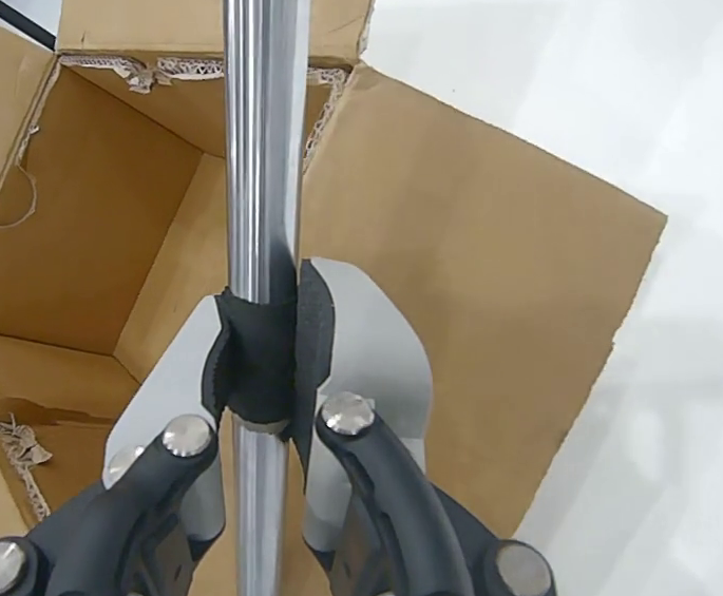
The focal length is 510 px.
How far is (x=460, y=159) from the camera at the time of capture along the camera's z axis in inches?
7.16

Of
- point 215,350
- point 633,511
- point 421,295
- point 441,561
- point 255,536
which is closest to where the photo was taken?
point 441,561

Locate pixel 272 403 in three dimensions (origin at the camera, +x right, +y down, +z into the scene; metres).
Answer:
(-0.020, 0.025, 0.117)

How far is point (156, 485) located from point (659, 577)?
0.243 metres

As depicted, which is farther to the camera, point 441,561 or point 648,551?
point 648,551

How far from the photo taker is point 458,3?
0.361 m

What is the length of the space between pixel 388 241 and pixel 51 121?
0.311m

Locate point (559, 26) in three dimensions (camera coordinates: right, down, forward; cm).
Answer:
(12.0, -16.3, 31.6)

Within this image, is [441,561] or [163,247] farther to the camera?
[163,247]

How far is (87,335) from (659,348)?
16.67 inches

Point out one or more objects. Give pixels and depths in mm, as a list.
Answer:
- metal rod (262, 35): 84 mm
- box (74, 217): 386 mm

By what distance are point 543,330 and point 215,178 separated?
1.121 ft

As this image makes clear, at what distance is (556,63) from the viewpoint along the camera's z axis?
0.312 m

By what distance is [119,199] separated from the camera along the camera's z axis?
41.2 centimetres

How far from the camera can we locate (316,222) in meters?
0.179

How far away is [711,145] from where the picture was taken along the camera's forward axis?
0.261m

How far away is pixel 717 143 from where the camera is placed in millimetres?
259

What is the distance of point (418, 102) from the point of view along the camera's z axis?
0.580 ft
